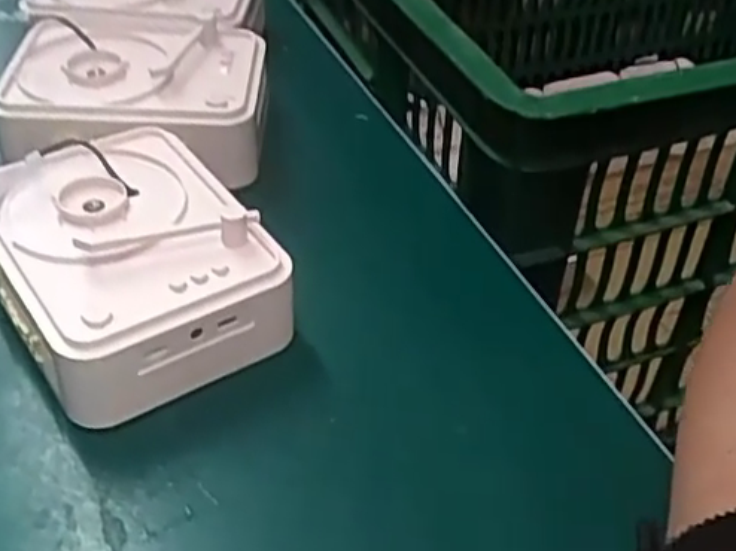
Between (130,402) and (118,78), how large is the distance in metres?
0.192

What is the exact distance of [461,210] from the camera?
1.496 ft

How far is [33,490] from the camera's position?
323 millimetres

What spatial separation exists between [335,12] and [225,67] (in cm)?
18.3

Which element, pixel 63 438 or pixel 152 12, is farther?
pixel 152 12

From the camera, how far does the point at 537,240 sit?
18.60 inches

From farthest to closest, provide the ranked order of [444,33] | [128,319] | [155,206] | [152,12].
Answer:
[152,12]
[444,33]
[155,206]
[128,319]

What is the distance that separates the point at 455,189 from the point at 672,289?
156 millimetres

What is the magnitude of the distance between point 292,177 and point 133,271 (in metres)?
0.152

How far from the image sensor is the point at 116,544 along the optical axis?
30.8cm

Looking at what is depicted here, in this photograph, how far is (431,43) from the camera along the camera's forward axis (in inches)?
17.27

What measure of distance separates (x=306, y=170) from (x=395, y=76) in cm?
7.9

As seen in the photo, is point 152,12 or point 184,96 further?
point 152,12

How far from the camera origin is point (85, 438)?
33.9 cm

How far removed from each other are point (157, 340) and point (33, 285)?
54mm

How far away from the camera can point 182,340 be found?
0.338 meters

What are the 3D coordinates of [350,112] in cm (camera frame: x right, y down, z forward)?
(-1.0, -9.5, 52.0)

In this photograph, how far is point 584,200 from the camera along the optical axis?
447mm

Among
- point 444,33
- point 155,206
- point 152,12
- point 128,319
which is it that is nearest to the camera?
point 128,319

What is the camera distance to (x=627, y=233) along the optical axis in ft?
1.553

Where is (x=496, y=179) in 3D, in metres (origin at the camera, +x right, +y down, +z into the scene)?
(0.063, -0.047, 0.432)

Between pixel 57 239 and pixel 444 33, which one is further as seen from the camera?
pixel 444 33

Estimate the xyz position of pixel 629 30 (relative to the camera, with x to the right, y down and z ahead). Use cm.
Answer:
(29.8, -27.9, 100.0)
